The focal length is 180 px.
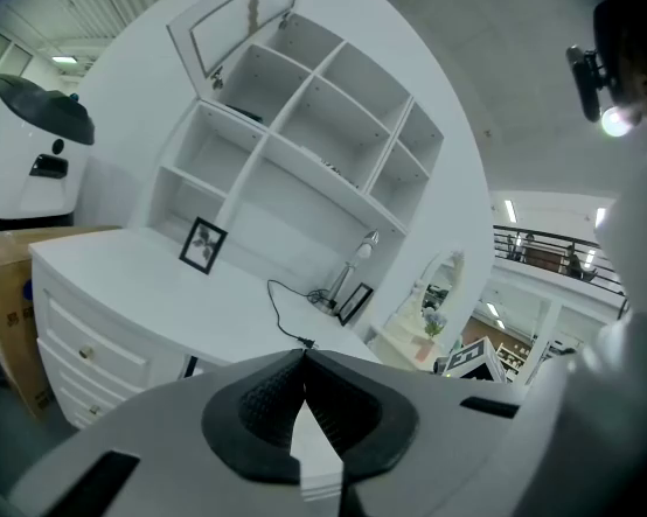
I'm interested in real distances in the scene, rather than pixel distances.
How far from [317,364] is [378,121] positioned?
845mm

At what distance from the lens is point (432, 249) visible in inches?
46.75

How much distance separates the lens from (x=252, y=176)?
0.684 m

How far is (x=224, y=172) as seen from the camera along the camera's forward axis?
64.3 cm

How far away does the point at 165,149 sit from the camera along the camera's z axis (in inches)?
14.66

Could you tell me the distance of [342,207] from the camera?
0.867 meters

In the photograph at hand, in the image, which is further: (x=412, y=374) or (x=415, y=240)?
(x=415, y=240)

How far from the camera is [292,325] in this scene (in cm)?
50.0

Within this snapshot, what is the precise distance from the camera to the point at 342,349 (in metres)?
0.523

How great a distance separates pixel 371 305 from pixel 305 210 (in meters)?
0.713

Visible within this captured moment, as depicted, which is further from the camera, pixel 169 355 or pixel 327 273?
pixel 327 273

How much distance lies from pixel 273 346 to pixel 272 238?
53.8 cm

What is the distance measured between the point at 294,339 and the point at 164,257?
44.4 cm

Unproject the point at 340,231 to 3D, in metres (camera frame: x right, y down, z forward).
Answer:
(0.088, -0.138, 0.905)

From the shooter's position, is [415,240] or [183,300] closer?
[183,300]

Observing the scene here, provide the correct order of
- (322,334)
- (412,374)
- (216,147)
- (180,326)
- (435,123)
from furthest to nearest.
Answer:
(435,123)
(216,147)
(322,334)
(180,326)
(412,374)

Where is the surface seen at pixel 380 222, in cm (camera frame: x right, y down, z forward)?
(26.2, -16.6, 79.7)

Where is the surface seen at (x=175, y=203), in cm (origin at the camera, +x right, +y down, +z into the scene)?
(-63.2, -24.5, 59.3)

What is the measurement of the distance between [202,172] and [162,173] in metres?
0.216

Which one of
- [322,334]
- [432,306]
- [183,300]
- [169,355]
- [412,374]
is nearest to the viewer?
[412,374]

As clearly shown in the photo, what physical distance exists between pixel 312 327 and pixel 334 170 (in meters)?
0.560

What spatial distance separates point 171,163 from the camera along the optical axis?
43.4cm

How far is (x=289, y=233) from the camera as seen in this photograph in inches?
31.99
